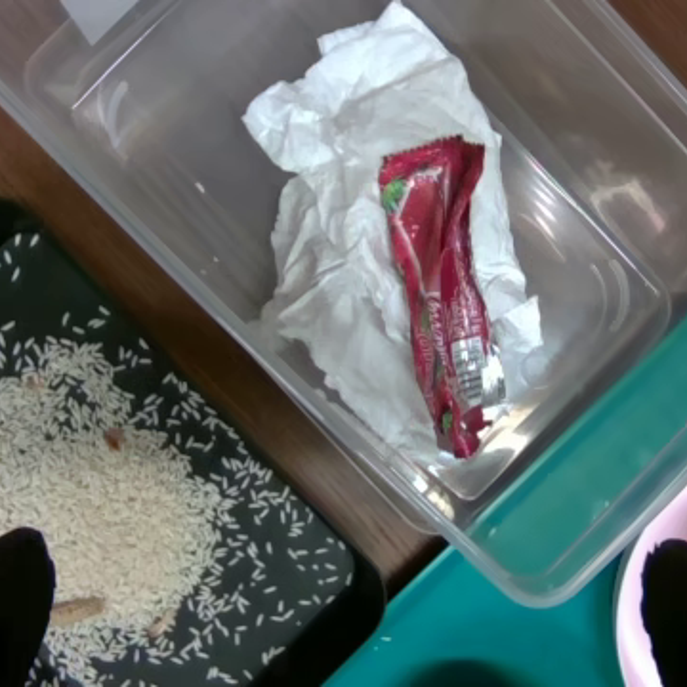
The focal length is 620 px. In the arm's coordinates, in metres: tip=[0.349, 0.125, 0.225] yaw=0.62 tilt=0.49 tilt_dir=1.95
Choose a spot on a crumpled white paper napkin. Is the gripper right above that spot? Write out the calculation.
Crumpled white paper napkin: at (333, 249)
Where the gripper would land: (291, 416)
Gap right in the picture ≈ 0.016 m
Gap up in the picture ≈ 0.079 m
Picture right, in the arm's axes = (cos(yaw), sin(yaw)) = (cos(0.62), sin(0.62)) = (0.814, 0.581)
Picture up, in the arm's axes = (-sin(yaw), cos(yaw)) = (-0.581, 0.814)
Move = gap right × picture right + gap up × picture up = 0.016 × (0.814, 0.581) + 0.079 × (-0.581, 0.814) = (-0.033, 0.074) m
Target = tip + move = (0.349, 0.125) + (-0.033, 0.074) = (0.316, 0.199) m
Length of the move = √((-0.033)² + 0.074²) = 0.081 m
Lined up (within 0.02 m)? 0.081 ≥ 0.02, so no
